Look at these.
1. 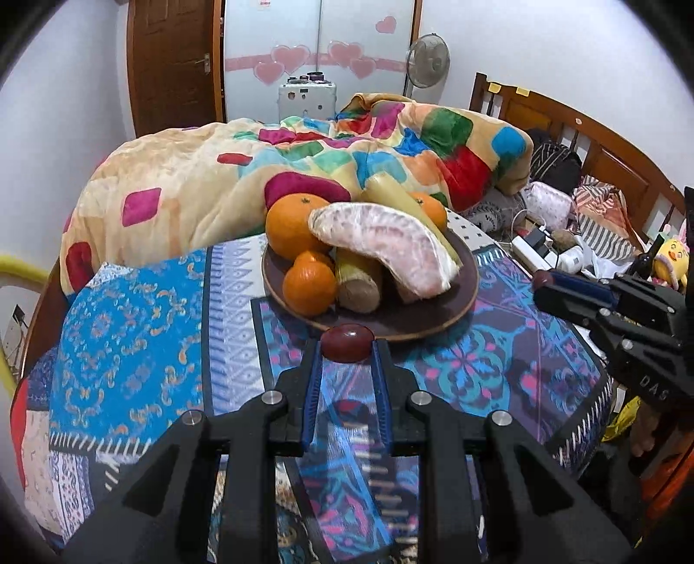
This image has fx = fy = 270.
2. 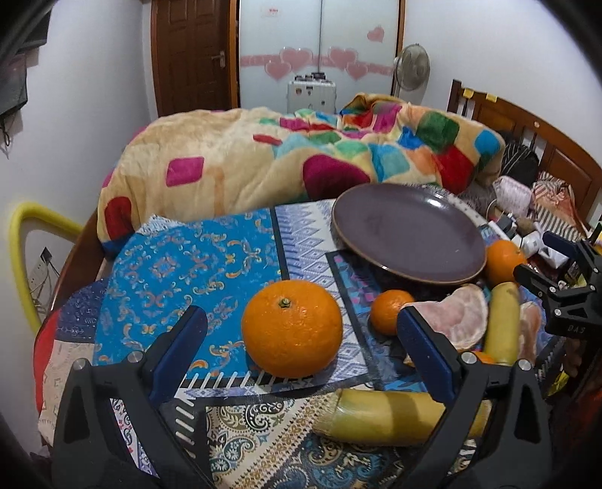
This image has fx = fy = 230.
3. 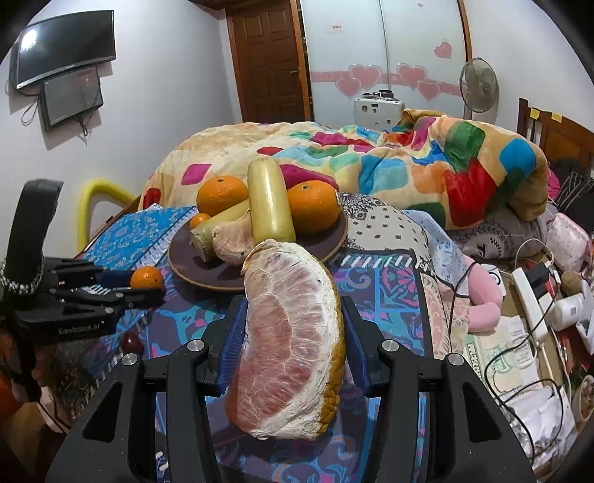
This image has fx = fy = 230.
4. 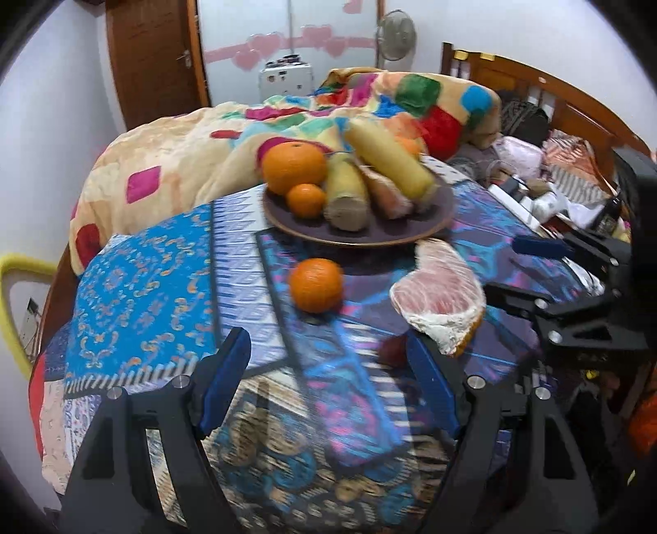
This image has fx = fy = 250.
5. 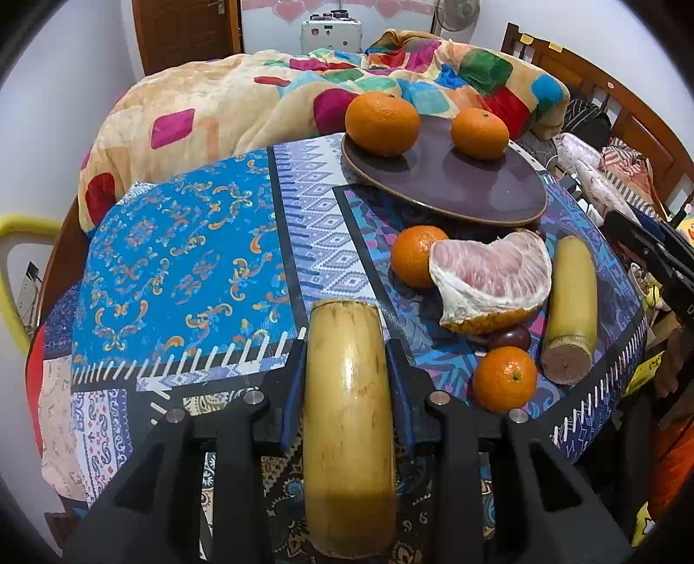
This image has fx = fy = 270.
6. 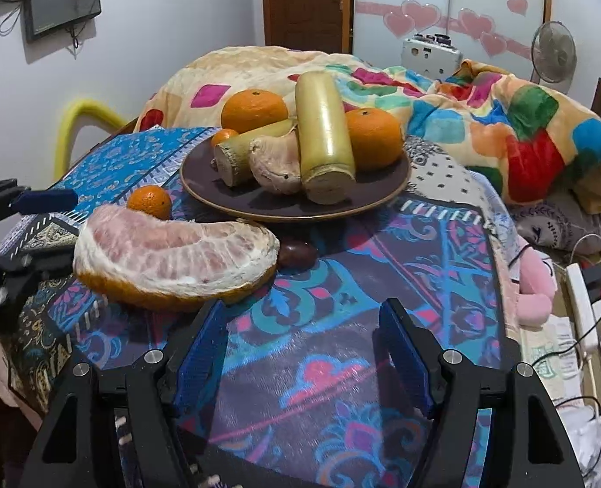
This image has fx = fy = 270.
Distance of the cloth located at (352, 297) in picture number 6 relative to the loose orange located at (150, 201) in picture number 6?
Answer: 5.9 in
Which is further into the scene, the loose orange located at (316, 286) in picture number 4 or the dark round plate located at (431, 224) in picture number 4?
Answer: The dark round plate
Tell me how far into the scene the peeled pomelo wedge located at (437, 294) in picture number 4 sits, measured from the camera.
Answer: 4.7 in
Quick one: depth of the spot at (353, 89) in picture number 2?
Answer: 68.3 in
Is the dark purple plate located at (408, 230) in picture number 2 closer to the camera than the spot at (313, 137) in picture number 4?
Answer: Yes
